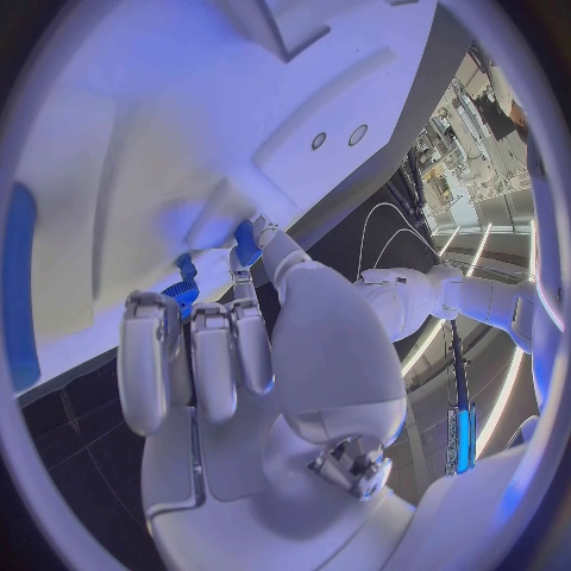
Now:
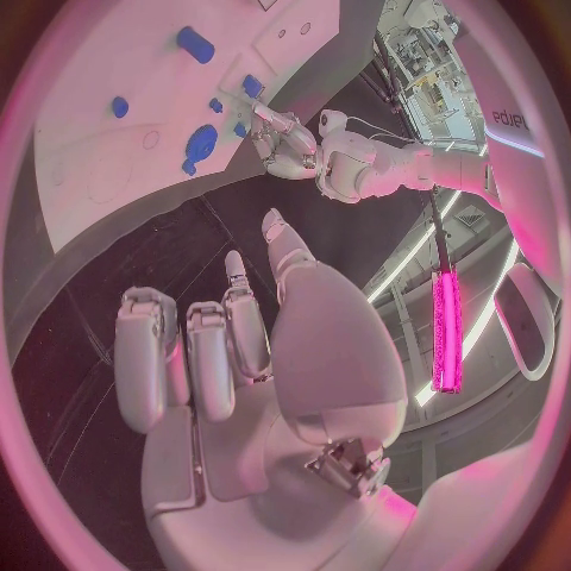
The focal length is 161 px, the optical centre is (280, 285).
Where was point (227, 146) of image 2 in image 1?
[222, 283]
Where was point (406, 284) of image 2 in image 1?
[411, 381]
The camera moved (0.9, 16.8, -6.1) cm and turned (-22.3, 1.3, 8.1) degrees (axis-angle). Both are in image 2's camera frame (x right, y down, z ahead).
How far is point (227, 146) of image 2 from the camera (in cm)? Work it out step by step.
Same point in image 1: (222, 283)
Lens distortion: too large to triangulate
Estimated depth ≈ 30.8 cm
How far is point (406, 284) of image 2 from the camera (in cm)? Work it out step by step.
Same point in image 1: (411, 381)
Lens distortion: too large to triangulate
Estimated depth ≈ 276.3 cm
